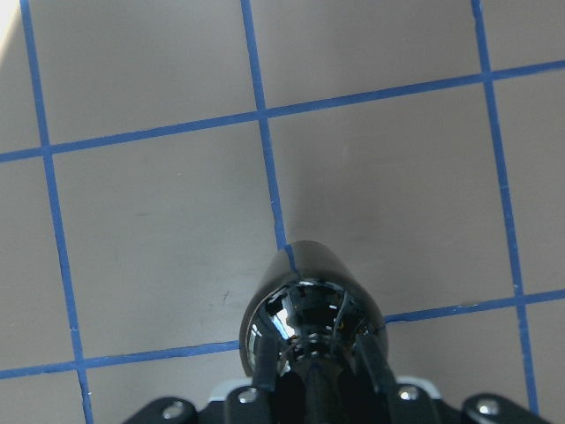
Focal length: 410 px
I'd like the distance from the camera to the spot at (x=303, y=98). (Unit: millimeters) About 439 mm.
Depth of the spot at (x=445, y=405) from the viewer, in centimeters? About 11.6 cm.
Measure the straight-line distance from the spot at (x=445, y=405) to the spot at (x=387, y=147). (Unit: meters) About 0.350 m.
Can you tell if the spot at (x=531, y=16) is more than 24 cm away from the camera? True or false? True.
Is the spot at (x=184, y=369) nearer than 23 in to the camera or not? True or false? True.
